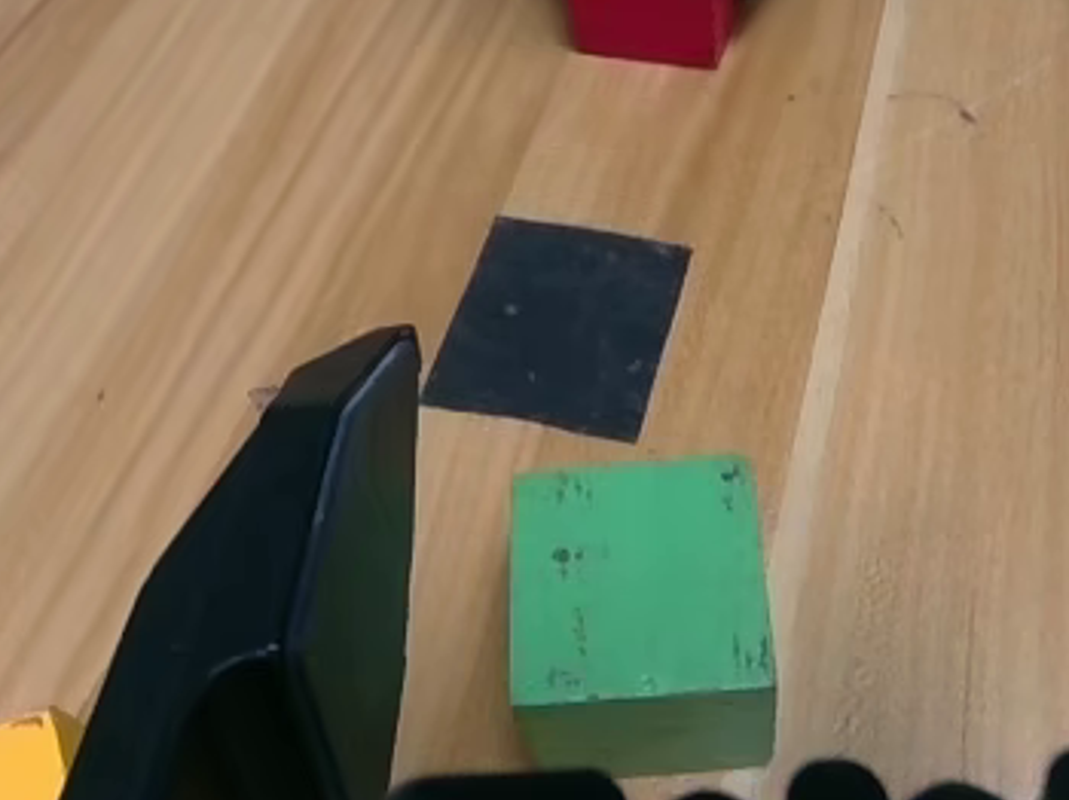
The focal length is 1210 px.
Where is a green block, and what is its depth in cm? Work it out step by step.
Position in the image: (642, 615)
Endpoints: (628, 463), (647, 773)
Apparent span = √((647 - 628)² + (773 - 463)²) = 311 px
Real span ≈ 5.3 cm
Depth = focal length × real span / apparent span = 1210 × 5.3 / 311 = 20.6 cm
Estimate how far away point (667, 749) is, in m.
0.20
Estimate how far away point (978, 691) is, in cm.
21.4
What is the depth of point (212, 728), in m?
0.07
